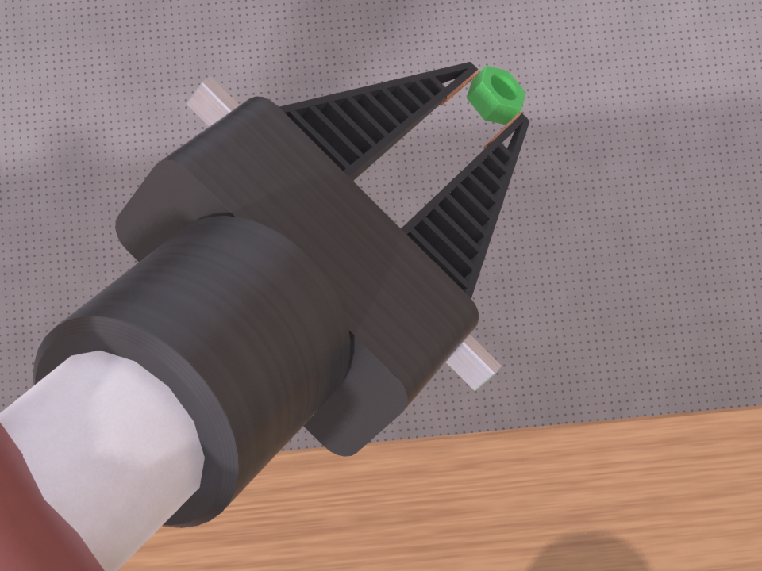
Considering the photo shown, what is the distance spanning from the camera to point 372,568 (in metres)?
0.773

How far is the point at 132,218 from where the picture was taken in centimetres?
46.0

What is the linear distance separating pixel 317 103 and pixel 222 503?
0.161 meters

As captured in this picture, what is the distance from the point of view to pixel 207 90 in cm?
48.8

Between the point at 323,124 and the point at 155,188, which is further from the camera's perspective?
the point at 323,124

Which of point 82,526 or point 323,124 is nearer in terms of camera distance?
point 82,526

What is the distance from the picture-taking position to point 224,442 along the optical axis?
389 millimetres

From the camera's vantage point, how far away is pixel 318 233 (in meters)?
0.455

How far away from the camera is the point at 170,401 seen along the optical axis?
15.19 inches

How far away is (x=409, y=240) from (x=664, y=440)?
349 millimetres

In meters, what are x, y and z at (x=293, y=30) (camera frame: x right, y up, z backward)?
(-0.102, 0.298, -1.770)

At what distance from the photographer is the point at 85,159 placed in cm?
174.5

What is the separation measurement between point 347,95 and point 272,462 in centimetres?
30.8

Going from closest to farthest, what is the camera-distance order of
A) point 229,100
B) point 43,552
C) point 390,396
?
point 43,552, point 390,396, point 229,100

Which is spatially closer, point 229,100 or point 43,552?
point 43,552

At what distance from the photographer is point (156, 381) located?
38.7 centimetres

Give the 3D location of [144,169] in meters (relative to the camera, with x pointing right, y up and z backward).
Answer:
(-0.272, 0.134, -1.742)

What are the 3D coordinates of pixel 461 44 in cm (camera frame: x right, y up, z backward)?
(9.4, 28.1, -176.4)

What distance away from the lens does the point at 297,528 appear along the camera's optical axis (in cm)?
77.6

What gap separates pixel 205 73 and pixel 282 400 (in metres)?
1.393

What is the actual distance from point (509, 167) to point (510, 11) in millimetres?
1252

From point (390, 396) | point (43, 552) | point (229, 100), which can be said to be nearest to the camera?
point (43, 552)

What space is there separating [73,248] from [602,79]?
2.091ft
